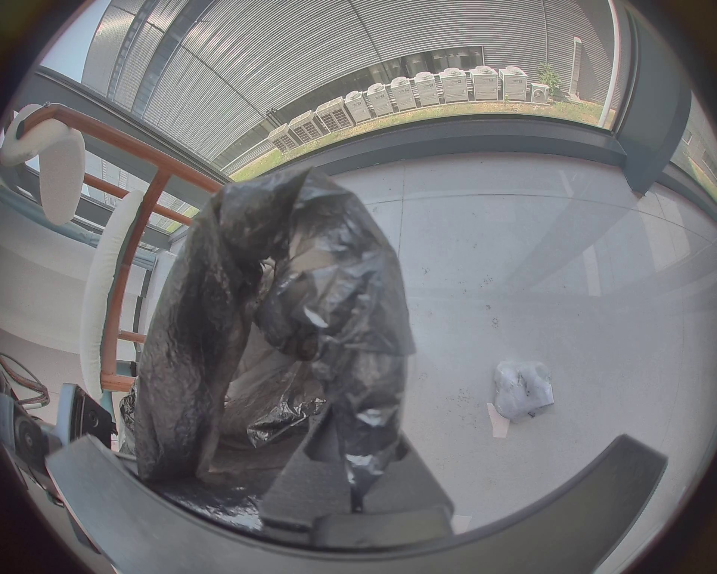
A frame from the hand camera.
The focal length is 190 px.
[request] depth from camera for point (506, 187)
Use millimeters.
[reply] Looks like 334 mm.
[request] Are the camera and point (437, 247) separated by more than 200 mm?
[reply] Yes
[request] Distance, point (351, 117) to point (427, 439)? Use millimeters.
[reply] ~796 mm
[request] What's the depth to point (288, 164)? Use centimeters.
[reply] I'd say 61.1 cm.
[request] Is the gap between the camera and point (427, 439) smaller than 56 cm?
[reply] Yes
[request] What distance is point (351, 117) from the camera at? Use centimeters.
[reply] 43.9 cm from the camera.
